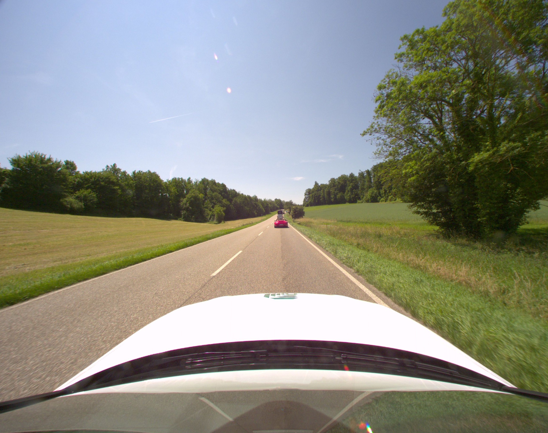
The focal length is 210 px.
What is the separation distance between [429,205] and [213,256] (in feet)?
66.5

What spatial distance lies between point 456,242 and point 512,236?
21.0 feet

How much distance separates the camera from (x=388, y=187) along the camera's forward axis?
21171 millimetres

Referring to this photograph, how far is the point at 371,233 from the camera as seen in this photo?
21096 mm

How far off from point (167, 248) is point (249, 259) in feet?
19.7

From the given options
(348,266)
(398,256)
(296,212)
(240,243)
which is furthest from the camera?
(296,212)

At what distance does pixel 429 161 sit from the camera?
16227mm

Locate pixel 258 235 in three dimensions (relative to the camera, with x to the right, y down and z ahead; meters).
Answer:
(-1.64, 1.73, 17.43)

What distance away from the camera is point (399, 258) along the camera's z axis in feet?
33.4

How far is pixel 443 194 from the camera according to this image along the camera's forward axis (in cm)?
1971

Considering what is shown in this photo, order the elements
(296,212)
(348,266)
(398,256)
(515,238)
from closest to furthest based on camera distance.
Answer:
(348,266), (398,256), (515,238), (296,212)

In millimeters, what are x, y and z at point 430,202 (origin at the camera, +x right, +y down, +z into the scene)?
(15611, -1309, 21005)

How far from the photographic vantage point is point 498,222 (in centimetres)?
1658

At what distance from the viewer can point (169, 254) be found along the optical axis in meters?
10.2

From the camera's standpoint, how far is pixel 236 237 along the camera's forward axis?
1692cm

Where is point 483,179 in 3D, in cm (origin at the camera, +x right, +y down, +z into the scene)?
(1606, -274, 1603)

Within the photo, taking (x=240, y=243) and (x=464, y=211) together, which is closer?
(x=240, y=243)

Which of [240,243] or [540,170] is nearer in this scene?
[240,243]

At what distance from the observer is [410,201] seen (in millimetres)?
22606

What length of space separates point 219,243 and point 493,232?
21601mm

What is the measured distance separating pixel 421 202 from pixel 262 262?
22.3m

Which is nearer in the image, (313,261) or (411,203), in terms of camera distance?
(313,261)

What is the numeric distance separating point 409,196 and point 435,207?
4.23 m
